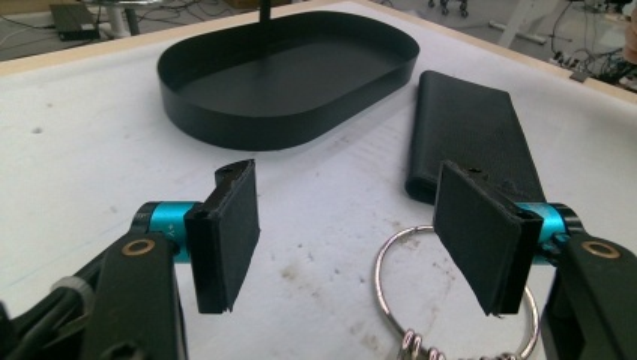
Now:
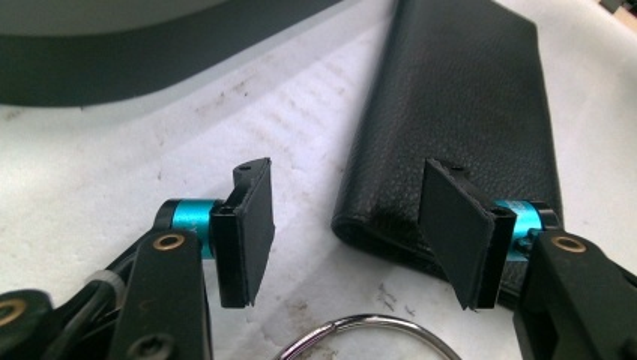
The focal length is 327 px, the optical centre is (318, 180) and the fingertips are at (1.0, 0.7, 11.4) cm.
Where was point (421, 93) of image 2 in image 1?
[440, 129]
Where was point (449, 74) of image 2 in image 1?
[455, 122]
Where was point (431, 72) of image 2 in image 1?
[444, 121]
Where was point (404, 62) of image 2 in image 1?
[428, 116]
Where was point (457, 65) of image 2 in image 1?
[459, 116]
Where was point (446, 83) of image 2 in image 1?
[454, 124]
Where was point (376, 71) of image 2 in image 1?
[413, 126]
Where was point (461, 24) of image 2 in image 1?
[458, 97]
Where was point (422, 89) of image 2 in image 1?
[440, 127]
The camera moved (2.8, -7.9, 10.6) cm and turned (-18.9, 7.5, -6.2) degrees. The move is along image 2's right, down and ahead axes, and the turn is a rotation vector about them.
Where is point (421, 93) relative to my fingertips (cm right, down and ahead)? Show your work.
In image 1: (440, 129)
Lens distortion: small
Corrected for the turn = (440, 129) rotated by (18.9, -7.5, 6.2) degrees = (414, 26)
Shift in y = 26 - 93 = -67 px
Pixels from centre = 26 - 180 = -154 px
Depth = (focal length * move down - pixels from centre * move ahead) / shift = (327 * (-7.9) - (-154) * 10.6) / (-67) = (-2583.3 - (-1632.4)) / (-67) = -950.9 / (-67) = 14.2 cm
Right of the camera = (x - centre x) * depth / focal length = (421 - 318) * 14.2 / 327 = 4.5 cm
Down from the camera = (y - centre y) * depth / focal length = (93 - 180) * 14.2 / 327 = -3.8 cm
From the fingertips = (right, down, depth) - fingertips = (4.5, -3.8, 14.2) - (1.0, 0.7, 11.4) = (3.5, -4.5, 2.8) cm
If I closed now, would that point be between the fingertips? no
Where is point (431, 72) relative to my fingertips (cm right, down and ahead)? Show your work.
In image 1: (444, 121)
Lens distortion: small
Corrected for the turn = (444, 121) rotated by (18.9, -7.5, 6.2) degrees = (420, 17)
Shift in y = 17 - 72 = -55 px
Pixels from centre = 17 - 180 = -163 px
Depth = (focal length * move down - pixels from centre * move ahead) / shift = (327 * (-7.9) - (-163) * 10.6) / (-55) = (-2583.3 - (-1727.8)) / (-55) = -855.5 / (-55) = 15.6 cm
Right of the camera = (x - centre x) * depth / focal length = (431 - 318) * 15.6 / 327 = 5.4 cm
Down from the camera = (y - centre y) * depth / focal length = (72 - 180) * 15.6 / 327 = -5.2 cm
From the fingertips = (right, down, depth) - fingertips = (5.4, -5.2, 15.6) - (1.0, 0.7, 11.4) = (4.4, -5.9, 4.2) cm
If I closed now, would that point be between the fingertips? no
